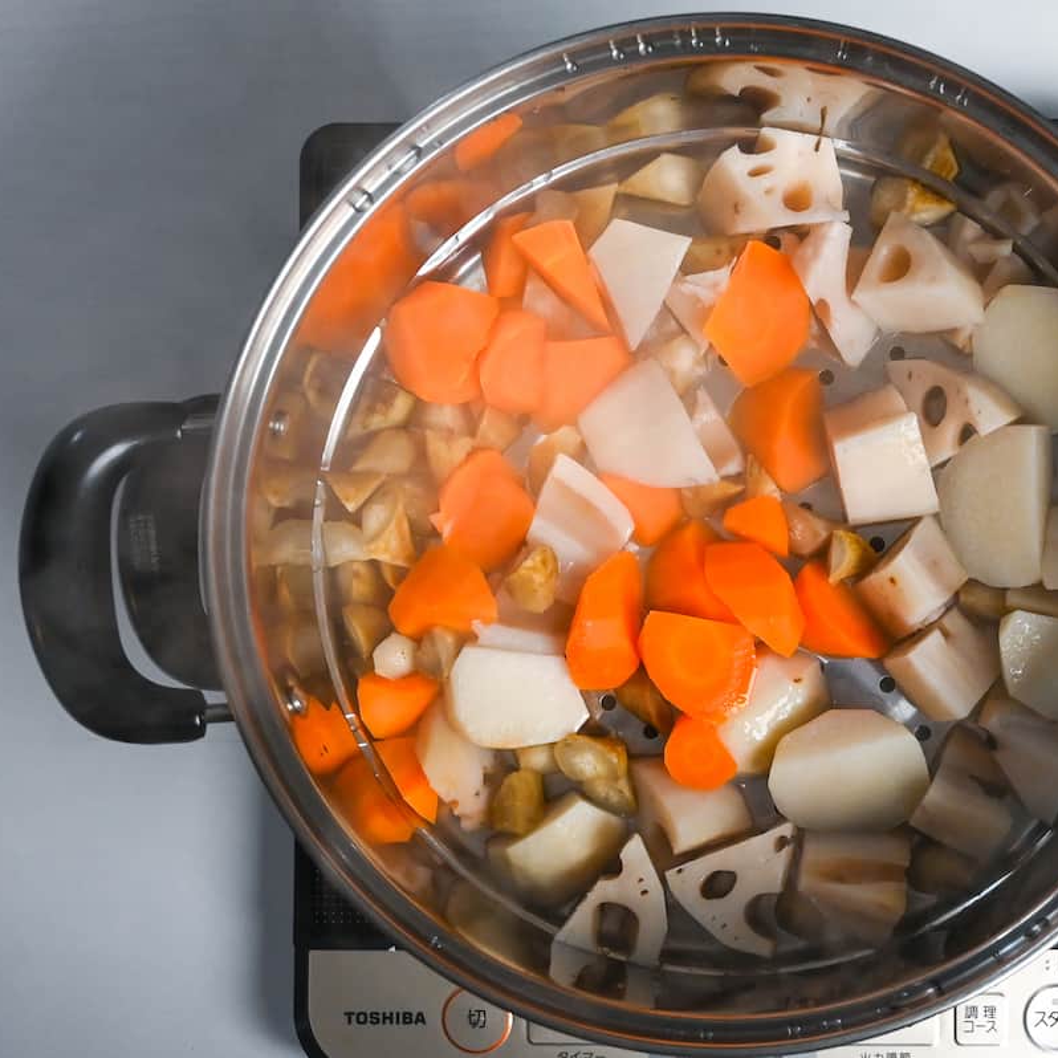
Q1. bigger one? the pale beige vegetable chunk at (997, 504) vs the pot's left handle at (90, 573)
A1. the pot's left handle

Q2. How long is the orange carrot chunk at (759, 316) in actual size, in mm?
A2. around 43 mm

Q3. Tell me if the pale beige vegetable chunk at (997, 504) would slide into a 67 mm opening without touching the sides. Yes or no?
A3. yes

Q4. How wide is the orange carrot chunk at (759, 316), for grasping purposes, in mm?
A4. around 30 mm

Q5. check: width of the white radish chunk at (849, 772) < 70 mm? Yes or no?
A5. yes

